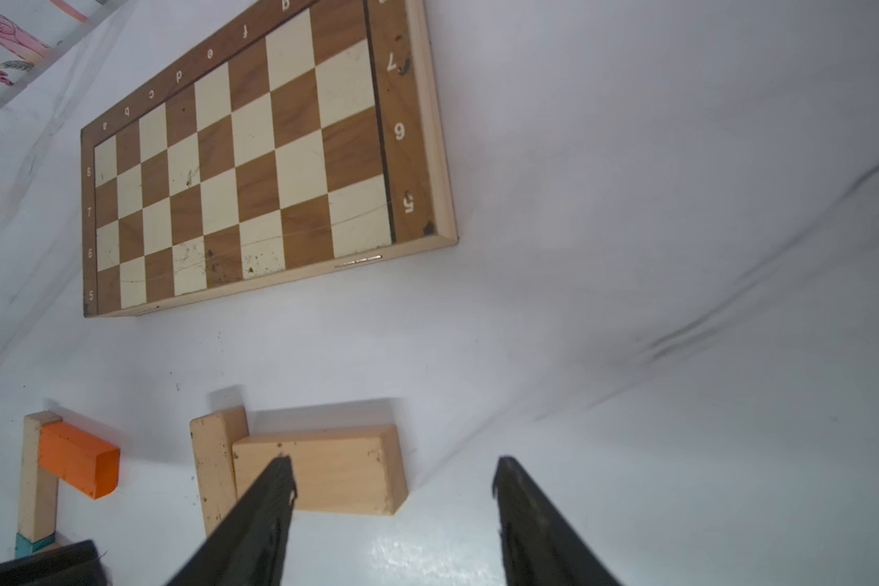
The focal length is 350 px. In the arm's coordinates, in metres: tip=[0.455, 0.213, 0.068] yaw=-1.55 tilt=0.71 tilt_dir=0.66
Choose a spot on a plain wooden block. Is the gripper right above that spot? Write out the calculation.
Plain wooden block: at (347, 462)
Where the gripper would land: (452, 425)
Error right in the image: about -0.041 m
Error up in the image: about -0.016 m
Image right, in the arm's axes = (cos(yaw), sin(yaw)) = (cos(-1.55), sin(-1.55)) = (0.021, -1.000)
Image up, in the arm's axes = (-sin(yaw), cos(yaw)) = (1.000, 0.021)
Move = error right * image right + error up * image up = -0.041 * (0.021, -1.000) + (-0.016) * (1.000, 0.021) = (-0.017, 0.041) m
Goal = tip + move = (0.455, 0.213) + (-0.017, 0.041) = (0.438, 0.254) m
Distance to move = sqrt((-0.017)^2 + 0.041^2) = 0.044 m
Lined up (within 0.02 m)? 0.044 >= 0.02, so no
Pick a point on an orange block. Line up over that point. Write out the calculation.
Orange block: at (79, 458)
Where the gripper would land: (452, 425)
Error right in the image: about -0.266 m
Error up in the image: about -0.054 m
Image right, in the arm's axes = (cos(yaw), sin(yaw)) = (cos(-1.55), sin(-1.55)) = (0.021, -1.000)
Image up, in the arm's axes = (-sin(yaw), cos(yaw)) = (1.000, 0.021)
Move = error right * image right + error up * image up = -0.266 * (0.021, -1.000) + (-0.054) * (1.000, 0.021) = (-0.060, 0.265) m
Goal = tip + move = (0.455, 0.213) + (-0.060, 0.265) = (0.395, 0.478) m
Distance to move = sqrt((-0.060)^2 + 0.265^2) = 0.272 m
Lined up to begin with (within 0.02 m)? 0.272 >= 0.02, so no
